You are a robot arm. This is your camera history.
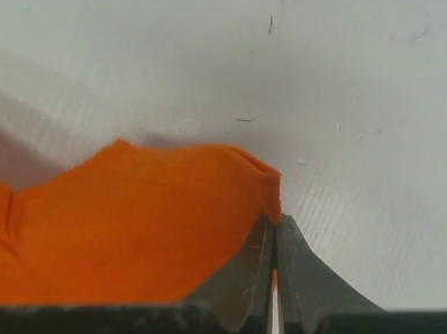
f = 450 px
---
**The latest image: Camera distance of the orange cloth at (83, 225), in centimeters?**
23.6 cm

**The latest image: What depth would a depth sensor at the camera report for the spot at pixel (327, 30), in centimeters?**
29.6 cm

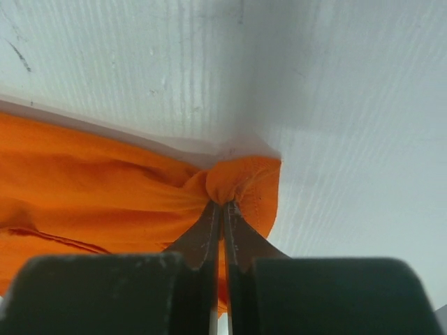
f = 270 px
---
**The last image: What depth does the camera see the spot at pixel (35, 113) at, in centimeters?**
14.0 cm

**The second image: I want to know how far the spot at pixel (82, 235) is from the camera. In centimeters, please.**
17.9 cm

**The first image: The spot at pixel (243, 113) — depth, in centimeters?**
30.2 cm

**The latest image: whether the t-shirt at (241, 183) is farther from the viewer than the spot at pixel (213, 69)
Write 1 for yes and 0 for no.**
1

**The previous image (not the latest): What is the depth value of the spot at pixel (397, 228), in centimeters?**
30.0 cm

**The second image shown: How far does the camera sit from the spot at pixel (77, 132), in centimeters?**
14.2 cm

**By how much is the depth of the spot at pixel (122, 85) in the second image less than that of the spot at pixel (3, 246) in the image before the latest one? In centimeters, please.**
13.5 cm

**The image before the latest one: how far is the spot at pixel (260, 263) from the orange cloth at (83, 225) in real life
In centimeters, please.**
15.8 cm

